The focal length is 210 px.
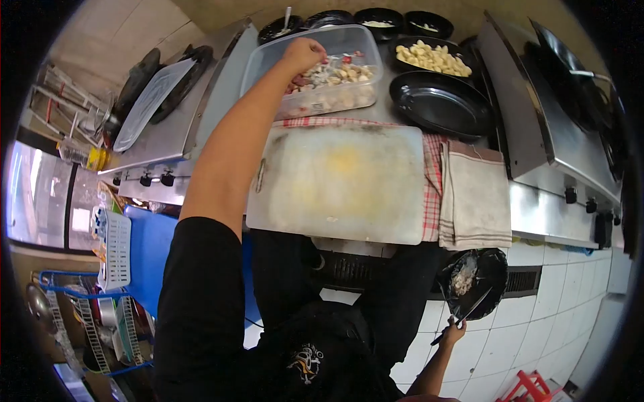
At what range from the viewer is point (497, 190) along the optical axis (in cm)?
29.5

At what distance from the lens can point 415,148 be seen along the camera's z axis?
0.348 m

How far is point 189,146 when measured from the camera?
1.023 feet

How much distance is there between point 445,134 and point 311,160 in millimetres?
281

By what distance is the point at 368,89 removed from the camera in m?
0.371

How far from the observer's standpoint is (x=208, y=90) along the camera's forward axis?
1.064 feet

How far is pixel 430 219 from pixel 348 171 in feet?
0.578

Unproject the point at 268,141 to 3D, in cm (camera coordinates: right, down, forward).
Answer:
(-11.4, -14.4, 42.3)

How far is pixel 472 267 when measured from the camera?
775 millimetres

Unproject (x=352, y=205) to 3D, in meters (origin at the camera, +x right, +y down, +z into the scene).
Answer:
(0.057, -0.004, 0.369)

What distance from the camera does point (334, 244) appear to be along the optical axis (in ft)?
3.429

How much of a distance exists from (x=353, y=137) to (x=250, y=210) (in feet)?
0.846

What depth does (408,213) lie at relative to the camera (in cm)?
34.4

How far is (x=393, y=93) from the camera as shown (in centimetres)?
34.2

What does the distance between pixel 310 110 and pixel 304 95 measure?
1.96 inches

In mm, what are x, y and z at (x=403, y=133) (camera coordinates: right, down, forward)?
(158, -144, 357)

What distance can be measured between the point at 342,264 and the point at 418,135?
0.809 metres

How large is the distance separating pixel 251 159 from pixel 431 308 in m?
1.056
